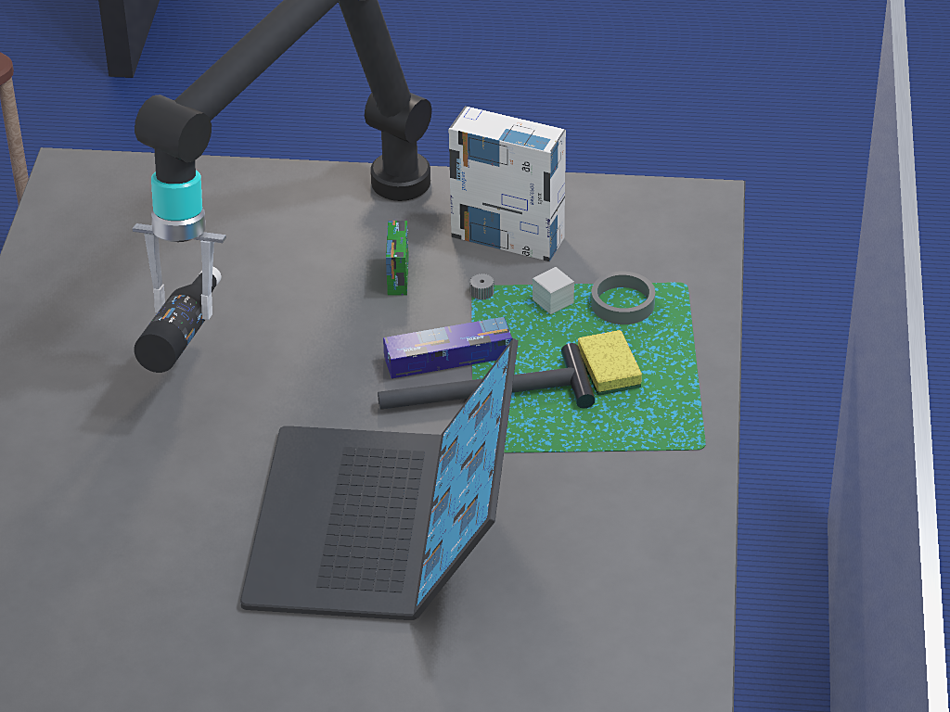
Report the point-to-point distance between the box located at 507,183 and the block located at 553,290. Report lengths in m. Format: JSON -> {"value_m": 0.18}
Estimate the true distance between the point at 518,381 and the point at 354,441. Report lengths in m. Format: JSON -> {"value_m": 0.25}
For the point at 828,366 and the block located at 553,290, which is farther from the camera? Format: JSON -> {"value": "point at 828,366"}
How far back from the lens is the box located at 507,183 (m)? Format: JSON -> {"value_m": 3.64}
Find the depth of the point at 13,341. Report lengths in m. Format: JSON -> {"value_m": 3.58}
Can you tell how far the point at 172,307 is from the camera (m)? Format: JSON -> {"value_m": 3.43}
